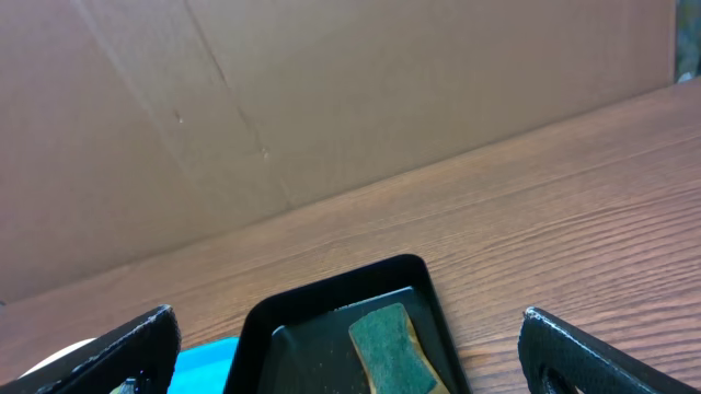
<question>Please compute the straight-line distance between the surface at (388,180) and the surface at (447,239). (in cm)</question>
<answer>22.7 centimeters</answer>
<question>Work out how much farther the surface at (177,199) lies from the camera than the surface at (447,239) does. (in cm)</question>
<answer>24.3 centimeters</answer>
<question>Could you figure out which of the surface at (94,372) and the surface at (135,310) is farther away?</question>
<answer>the surface at (135,310)</answer>
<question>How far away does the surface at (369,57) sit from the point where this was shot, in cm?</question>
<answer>53.7 centimeters</answer>
